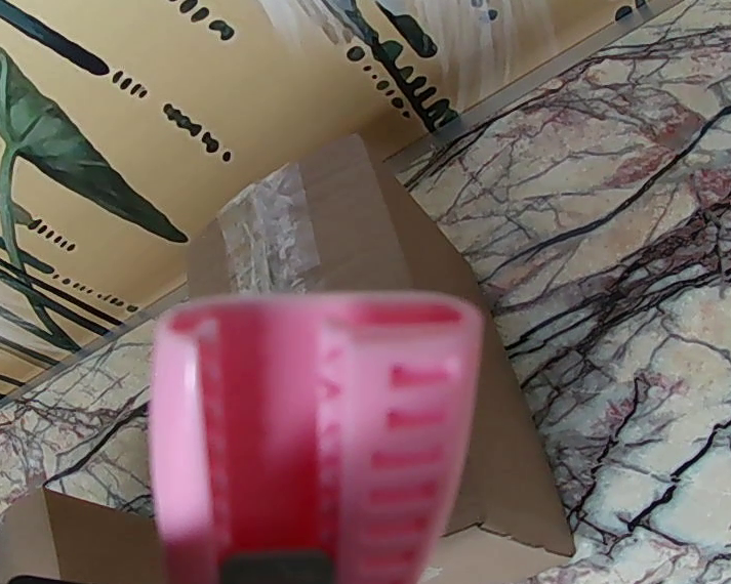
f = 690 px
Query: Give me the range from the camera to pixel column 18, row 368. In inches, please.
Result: Somewhere near 31.0 inches.
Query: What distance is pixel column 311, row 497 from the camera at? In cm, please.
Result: Approximately 6.9 centimetres.
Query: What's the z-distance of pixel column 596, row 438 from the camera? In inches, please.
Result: 15.8 inches or so.
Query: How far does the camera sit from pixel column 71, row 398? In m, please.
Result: It's 0.719 metres away.
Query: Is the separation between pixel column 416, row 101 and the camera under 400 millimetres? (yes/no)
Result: no
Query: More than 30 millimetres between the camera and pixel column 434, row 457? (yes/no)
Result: yes
